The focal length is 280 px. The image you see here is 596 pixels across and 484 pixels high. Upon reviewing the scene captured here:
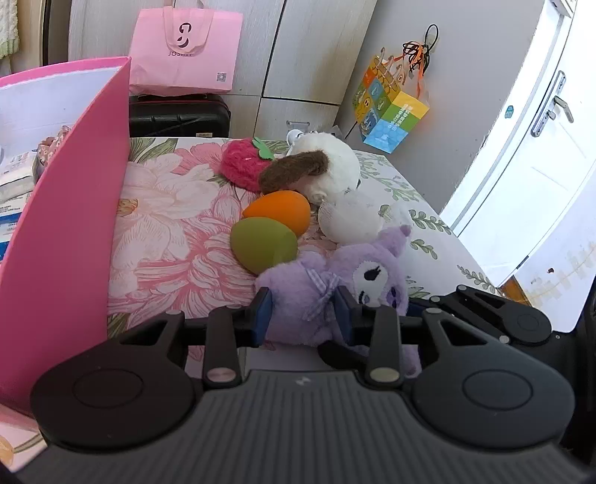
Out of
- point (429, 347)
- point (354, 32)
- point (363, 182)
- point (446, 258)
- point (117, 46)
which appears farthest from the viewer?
point (354, 32)

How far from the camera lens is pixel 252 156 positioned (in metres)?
0.248

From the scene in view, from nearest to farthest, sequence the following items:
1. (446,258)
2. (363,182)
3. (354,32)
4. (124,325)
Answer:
(124,325), (446,258), (363,182), (354,32)

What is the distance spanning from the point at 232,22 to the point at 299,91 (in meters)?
0.395

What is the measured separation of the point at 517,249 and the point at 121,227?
4.505ft

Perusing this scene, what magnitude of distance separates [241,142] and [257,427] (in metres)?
0.251

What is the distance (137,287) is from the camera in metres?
0.159

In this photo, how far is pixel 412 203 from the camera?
13.39 inches

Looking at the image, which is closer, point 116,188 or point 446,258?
point 116,188

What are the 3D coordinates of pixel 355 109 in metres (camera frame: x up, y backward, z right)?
(0.387, -0.825, 0.177)

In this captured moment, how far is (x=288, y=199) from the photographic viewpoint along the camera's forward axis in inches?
8.33

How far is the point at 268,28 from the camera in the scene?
28.32 inches

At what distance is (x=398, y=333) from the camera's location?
8.1 centimetres

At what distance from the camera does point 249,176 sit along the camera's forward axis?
24.8 cm

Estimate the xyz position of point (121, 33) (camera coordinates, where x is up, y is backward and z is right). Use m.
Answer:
(0.582, -0.531, -0.532)

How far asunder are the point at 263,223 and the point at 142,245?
95 mm

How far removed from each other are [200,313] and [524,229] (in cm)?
120.1

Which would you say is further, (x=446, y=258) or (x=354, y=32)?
(x=354, y=32)

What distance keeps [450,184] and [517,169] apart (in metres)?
0.244

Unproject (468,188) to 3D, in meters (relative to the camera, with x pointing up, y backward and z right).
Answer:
(0.106, -0.615, 0.428)

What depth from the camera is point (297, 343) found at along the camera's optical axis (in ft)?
0.506

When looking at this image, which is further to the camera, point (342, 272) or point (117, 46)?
point (117, 46)

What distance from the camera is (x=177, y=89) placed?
2.067ft
